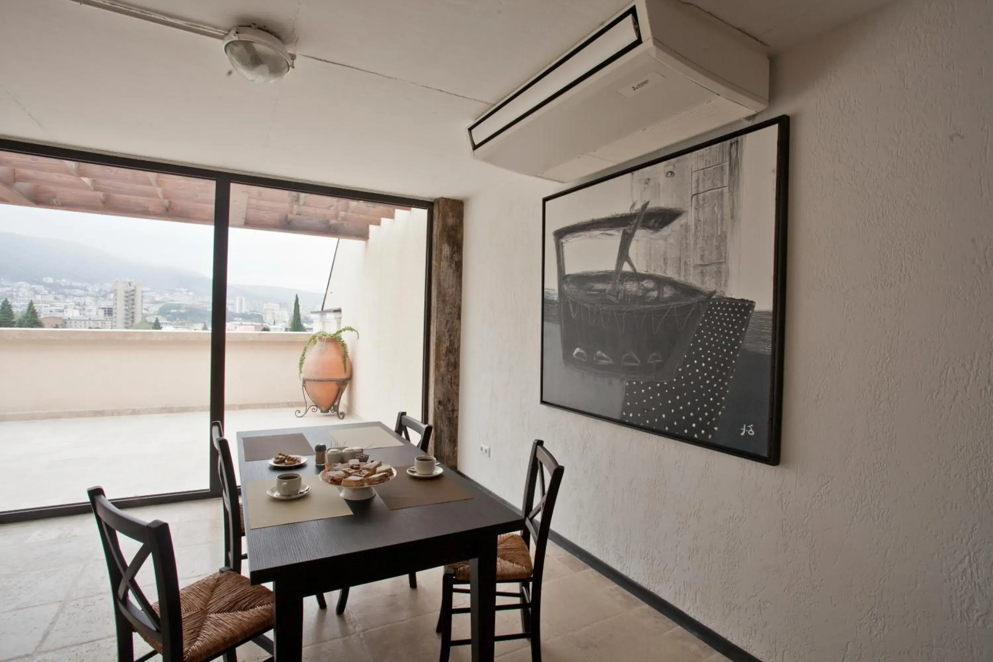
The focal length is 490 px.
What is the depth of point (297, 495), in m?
1.711
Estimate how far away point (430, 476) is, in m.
1.989
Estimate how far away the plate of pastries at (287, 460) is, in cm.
205.9
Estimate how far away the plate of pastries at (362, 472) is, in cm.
170.5
